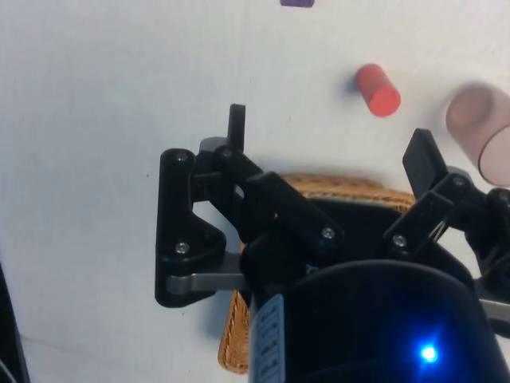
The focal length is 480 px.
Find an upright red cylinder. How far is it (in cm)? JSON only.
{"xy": [376, 89], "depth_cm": 43.4}
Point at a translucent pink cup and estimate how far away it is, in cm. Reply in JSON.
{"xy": [478, 120], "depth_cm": 47.1}
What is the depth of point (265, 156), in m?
0.532
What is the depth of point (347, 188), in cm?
49.7
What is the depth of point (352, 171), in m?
0.550
